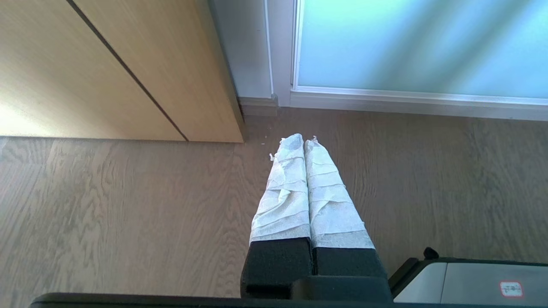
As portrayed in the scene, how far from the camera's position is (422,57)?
61.3 centimetres

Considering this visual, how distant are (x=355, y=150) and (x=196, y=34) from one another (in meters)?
0.541

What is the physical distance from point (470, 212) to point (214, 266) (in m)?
0.668

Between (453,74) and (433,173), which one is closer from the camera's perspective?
(453,74)

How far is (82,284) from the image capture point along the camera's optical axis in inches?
26.12

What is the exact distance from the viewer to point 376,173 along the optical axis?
76.0 cm

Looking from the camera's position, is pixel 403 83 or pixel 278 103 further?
pixel 278 103

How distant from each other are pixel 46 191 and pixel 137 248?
311mm

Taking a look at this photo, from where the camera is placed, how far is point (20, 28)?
38.8 centimetres

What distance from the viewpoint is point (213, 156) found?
77.2 cm

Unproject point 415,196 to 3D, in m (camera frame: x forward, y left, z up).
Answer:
(0.739, -0.369, -0.101)

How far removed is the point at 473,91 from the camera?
72.0 cm

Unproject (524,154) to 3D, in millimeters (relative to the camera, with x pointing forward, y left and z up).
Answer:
(773, -690, 12)

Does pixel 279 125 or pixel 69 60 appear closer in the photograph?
pixel 69 60

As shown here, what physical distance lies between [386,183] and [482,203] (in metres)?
0.250

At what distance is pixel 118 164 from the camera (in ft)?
2.496

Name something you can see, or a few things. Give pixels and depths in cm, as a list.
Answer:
- door (407, 42): 57.4 cm

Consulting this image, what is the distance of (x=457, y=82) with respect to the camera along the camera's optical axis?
689 millimetres
